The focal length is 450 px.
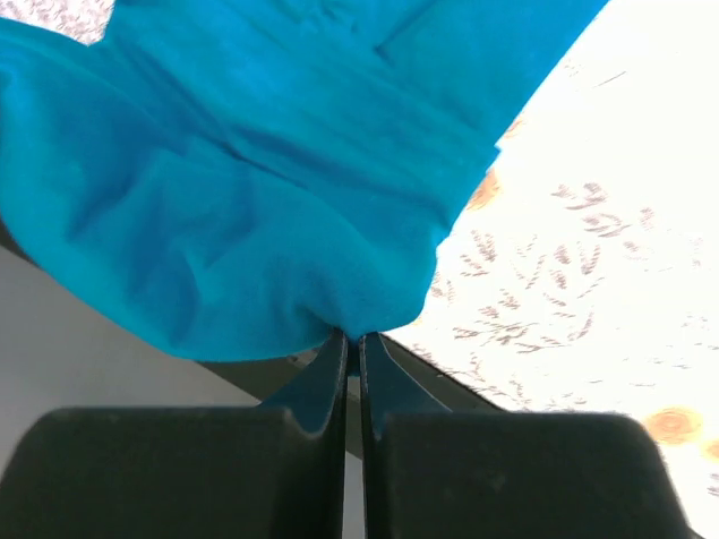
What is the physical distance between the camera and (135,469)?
31mm

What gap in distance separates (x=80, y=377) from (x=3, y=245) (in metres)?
0.133

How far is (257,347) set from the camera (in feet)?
0.492

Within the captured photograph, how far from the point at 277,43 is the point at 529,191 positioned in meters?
0.152

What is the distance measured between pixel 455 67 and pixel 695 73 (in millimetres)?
109

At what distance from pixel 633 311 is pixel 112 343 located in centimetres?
38.6

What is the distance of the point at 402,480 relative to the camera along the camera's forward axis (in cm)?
3.1

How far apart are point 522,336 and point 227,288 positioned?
0.678ft

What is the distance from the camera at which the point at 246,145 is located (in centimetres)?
22.9

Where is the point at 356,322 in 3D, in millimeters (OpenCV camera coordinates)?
(-1, 16, 135)

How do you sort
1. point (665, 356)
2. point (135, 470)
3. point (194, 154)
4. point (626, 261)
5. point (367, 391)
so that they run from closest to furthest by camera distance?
point (135, 470) < point (367, 391) < point (194, 154) < point (626, 261) < point (665, 356)

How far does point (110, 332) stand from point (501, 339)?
1.000 ft

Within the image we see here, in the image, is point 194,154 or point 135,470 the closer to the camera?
point 135,470

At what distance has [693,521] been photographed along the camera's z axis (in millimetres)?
340

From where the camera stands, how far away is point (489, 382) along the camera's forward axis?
311 mm

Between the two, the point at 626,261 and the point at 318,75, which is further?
the point at 626,261

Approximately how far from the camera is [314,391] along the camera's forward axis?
0.285 ft

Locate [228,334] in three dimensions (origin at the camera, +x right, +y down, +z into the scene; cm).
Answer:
(-4.5, 2.2, 15.1)

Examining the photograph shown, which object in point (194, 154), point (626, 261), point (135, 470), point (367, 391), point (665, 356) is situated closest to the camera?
point (135, 470)

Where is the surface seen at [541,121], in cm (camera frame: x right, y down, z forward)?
(9.3, -7.5, 22.5)

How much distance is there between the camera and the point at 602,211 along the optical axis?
241mm

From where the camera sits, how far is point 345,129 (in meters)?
0.231
